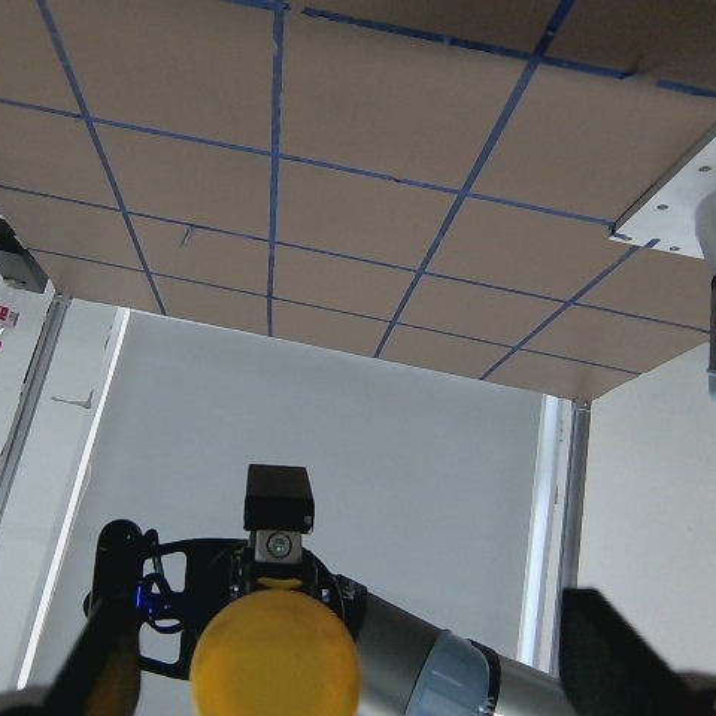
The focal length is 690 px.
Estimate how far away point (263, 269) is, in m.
1.194
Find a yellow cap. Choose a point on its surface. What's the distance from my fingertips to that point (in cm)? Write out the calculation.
Where the fingertips would meet: pixel (346, 612), depth ≈ 16.0 cm
Yellow cap: pixel (293, 657), depth ≈ 26.1 cm
Forward = object depth - fingertip depth = 26.1 - 16.0 = 10.1 cm
Right of the fingertips ≈ -1.3 cm
Down from the fingertips ≈ 5.5 cm
Total distance = √(forward² + right² + down²) = √(10.1² + (-1.3)² + 5.5²) = 11.6 cm
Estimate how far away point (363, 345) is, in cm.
148.5
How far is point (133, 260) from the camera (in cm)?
126.8
